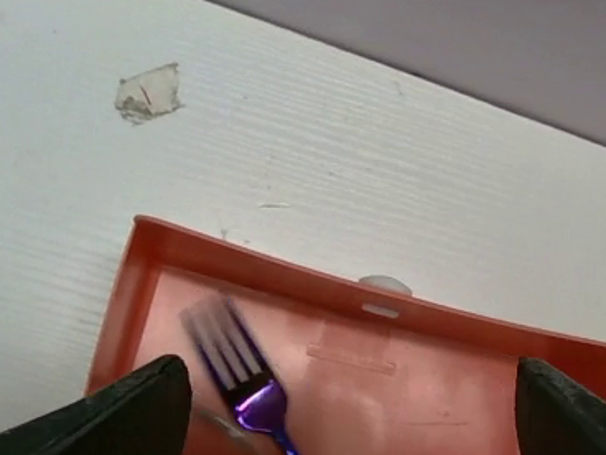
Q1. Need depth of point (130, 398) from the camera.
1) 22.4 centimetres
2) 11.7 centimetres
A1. 2)

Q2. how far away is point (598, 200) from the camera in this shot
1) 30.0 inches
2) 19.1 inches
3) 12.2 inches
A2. 3)

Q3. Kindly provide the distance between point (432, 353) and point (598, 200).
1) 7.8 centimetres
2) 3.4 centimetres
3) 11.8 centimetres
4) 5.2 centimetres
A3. 3)

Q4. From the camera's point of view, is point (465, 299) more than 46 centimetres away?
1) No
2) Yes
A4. 1)

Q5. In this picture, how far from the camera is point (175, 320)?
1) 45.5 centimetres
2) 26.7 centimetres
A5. 2)

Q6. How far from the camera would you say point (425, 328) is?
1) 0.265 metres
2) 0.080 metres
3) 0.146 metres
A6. 1)

